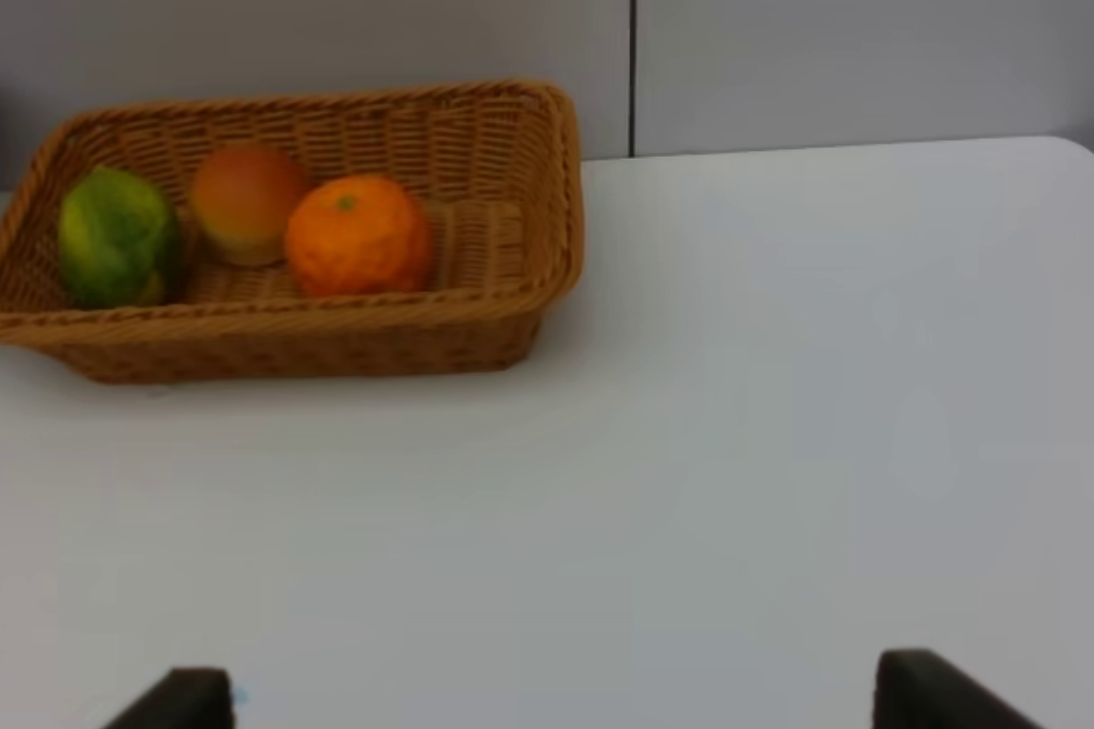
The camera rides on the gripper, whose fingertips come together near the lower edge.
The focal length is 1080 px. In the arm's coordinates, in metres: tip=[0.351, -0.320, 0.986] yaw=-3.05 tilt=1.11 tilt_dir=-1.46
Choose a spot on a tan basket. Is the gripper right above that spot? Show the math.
Tan basket: pixel (304, 332)
Where the gripper would land: below the image
Gap right in the image ≈ -0.110 m
Gap up in the image ≈ 0.310 m
Image right, in the arm's axes = (cos(yaw), sin(yaw)) = (cos(-3.05), sin(-3.05)) = (-0.996, -0.091)
Image up, in the arm's axes = (-sin(yaw), cos(yaw)) = (0.091, -0.996)
Move = gap right × image right + gap up × image up = -0.110 × (-0.996, -0.091) + 0.310 × (0.091, -0.996) = (0.138, -0.299) m
Target = tip + move = (0.351, -0.320) + (0.138, -0.299) = (0.489, -0.619) m
Distance to move = √(0.138² + (-0.299)²) = 0.329 m
Lined up (within 0.02 m)? 0.329 ≥ 0.02, so no
